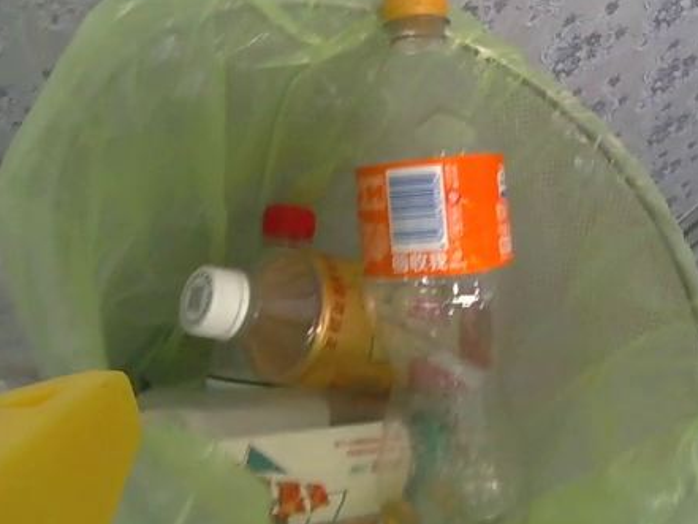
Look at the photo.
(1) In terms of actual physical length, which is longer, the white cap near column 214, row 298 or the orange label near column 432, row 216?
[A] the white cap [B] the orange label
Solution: B
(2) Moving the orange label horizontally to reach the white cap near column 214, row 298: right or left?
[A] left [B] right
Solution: A
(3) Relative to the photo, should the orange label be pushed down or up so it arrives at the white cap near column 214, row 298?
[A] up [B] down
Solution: B
